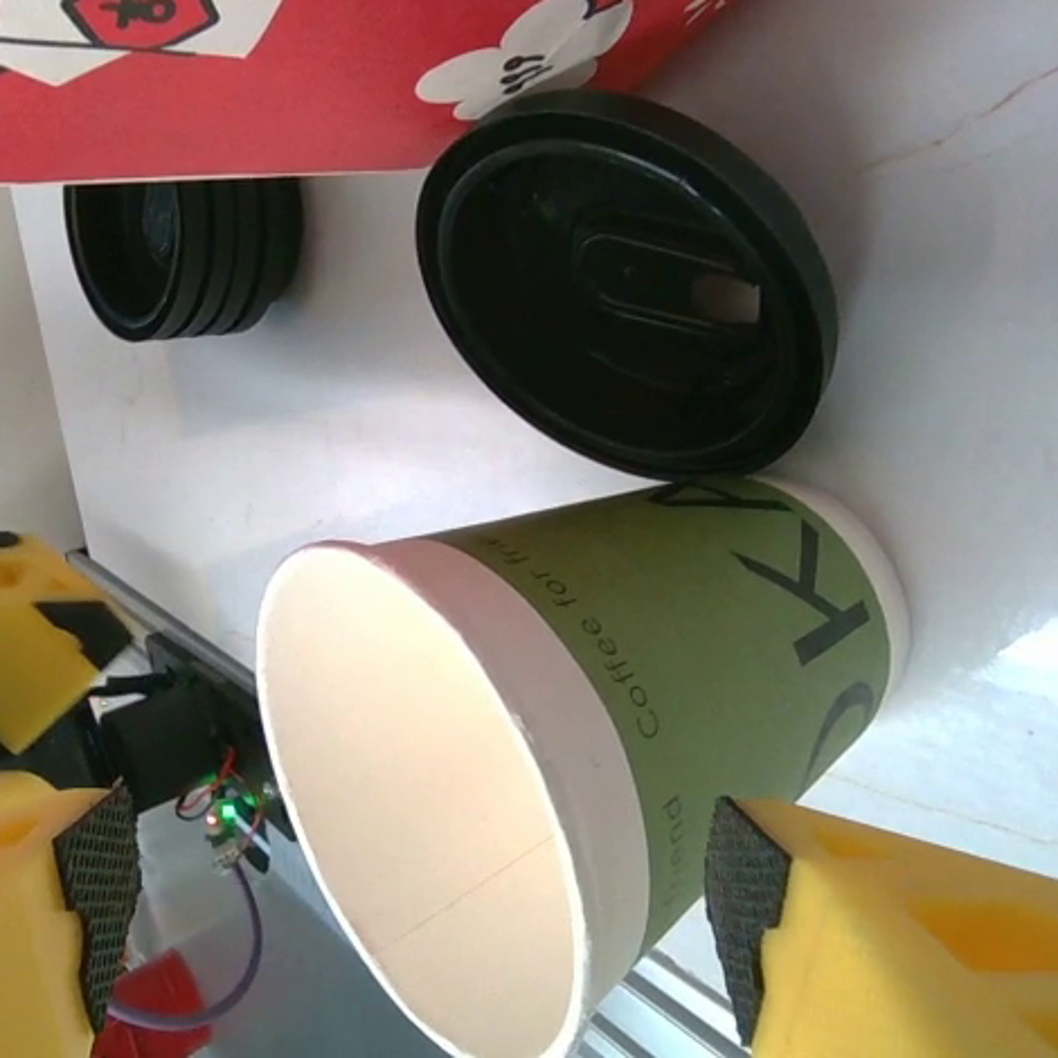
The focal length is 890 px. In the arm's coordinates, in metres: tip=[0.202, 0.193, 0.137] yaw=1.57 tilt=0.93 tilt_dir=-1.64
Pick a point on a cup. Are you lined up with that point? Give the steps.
Cup: at (595, 723)
Going straight down, the gripper lands at: (579, 749)
Gap right in the image ≈ -0.004 m
Gap up in the image ≈ -0.002 m
Image right, in the arm's axes = (cos(yaw), sin(yaw)) = (cos(1.57), sin(1.57)) = (0.001, 1.000)
Image up, in the arm's axes = (-sin(yaw), cos(yaw)) = (-1.000, 0.001)
Move = gap right × image right + gap up × image up = -0.004 × (0.001, 1.000) + (-0.002) × (-1.000, 0.001) = (0.002, -0.004) m
Goal = tip + move = (0.202, 0.193) + (0.002, -0.004) = (0.204, 0.189) m
Length of the move = √(0.002² + (-0.004)²) = 0.004 m
Lined up (within 0.02 m)? 0.004 < 0.02, so yes
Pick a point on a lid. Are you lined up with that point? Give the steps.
Lid: at (622, 278)
Going straight down, the gripper lands at: (579, 749)
Gap right in the image ≈ -0.072 m, ignoring height (the point only appears right of the landing spot because of the viewpoint)
Gap up in the image ≈ 0.041 m
Image right, in the arm's axes = (cos(yaw), sin(yaw)) = (cos(1.57), sin(1.57)) = (0.001, 1.000)
Image up, in the arm's axes = (-sin(yaw), cos(yaw)) = (-1.000, 0.001)
Move = gap right × image right + gap up × image up = -0.072 × (0.001, 1.000) + 0.041 × (-1.000, 0.001) = (-0.041, -0.072) m
Goal = tip + move = (0.202, 0.193) + (-0.041, -0.072) = (0.161, 0.121) m
Length of the move = √((-0.041)² + (-0.072)²) = 0.083 m
Lined up (within 0.02 m)? 0.083 ≥ 0.02, so no
